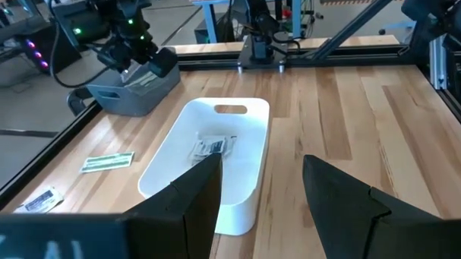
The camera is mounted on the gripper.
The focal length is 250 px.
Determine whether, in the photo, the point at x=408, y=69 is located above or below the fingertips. above
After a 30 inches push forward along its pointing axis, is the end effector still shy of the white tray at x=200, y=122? no
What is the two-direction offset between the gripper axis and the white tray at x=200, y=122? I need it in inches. left by 3.5 inches; down by 3.5 inches
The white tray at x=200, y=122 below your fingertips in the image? no
